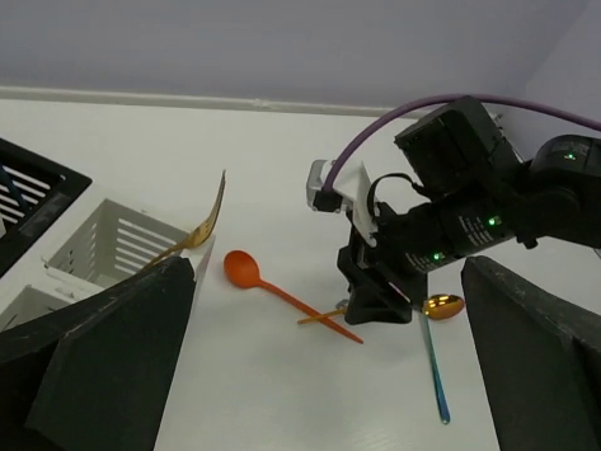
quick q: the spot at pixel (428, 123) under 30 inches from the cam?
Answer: Yes.
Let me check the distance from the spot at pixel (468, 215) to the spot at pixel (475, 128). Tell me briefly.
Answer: Roughly 2.7 inches.
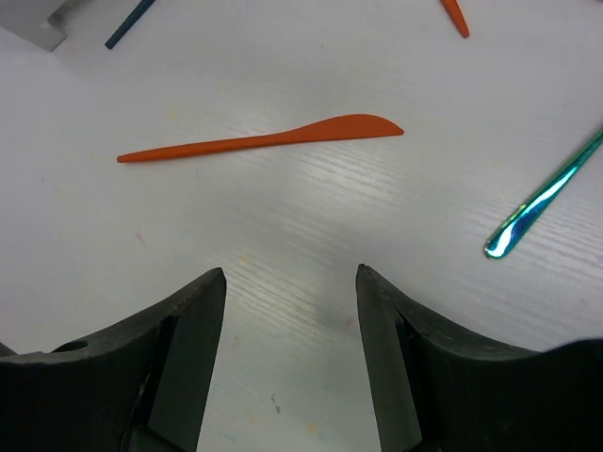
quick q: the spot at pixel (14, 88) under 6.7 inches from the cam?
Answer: No.
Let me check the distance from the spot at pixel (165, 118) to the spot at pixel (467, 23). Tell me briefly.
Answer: Roughly 7.6 inches.
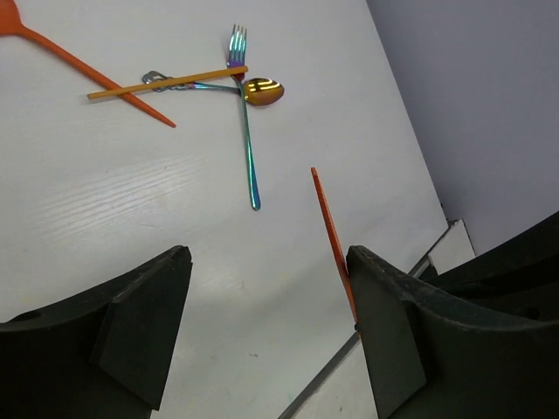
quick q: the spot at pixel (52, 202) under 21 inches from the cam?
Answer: Yes.
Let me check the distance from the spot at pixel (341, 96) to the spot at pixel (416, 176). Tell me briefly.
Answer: Roughly 9.0 inches.
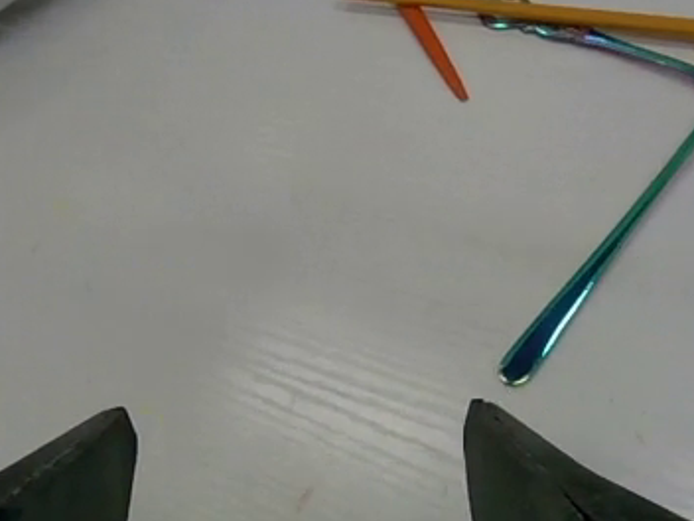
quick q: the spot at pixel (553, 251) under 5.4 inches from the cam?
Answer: No.
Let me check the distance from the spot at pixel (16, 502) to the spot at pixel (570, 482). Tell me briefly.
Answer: Roughly 2.8 inches.
